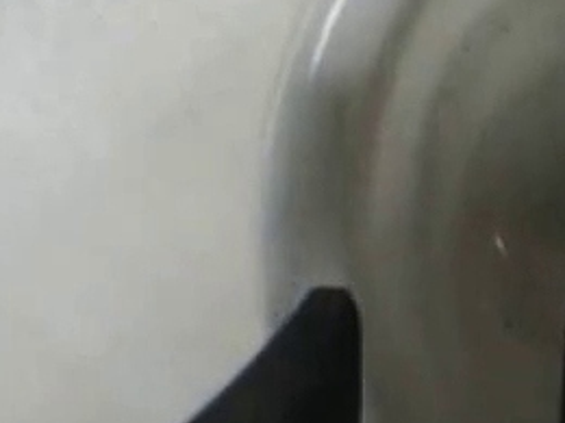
Which is at less depth: the spot at pixel (x=346, y=98) or the spot at pixel (x=483, y=29)?
The spot at pixel (x=346, y=98).
how far away is the spot at pixel (x=329, y=103) from the spot at pixel (x=92, y=3)
No need to be exact.
0.07 m.
The spot at pixel (x=329, y=103) or the spot at pixel (x=24, y=196), farther from camera?
The spot at pixel (x=24, y=196).
camera to the spot at pixel (x=105, y=289) distance pls
No need to be exact.
0.20 m.
distance the spot at pixel (x=24, y=196) and the spot at pixel (x=407, y=5)
No need to be exact.
0.09 m.
Estimate the distance between the camera and the spot at pixel (x=92, y=3). No need to be exact.
0.18 m.
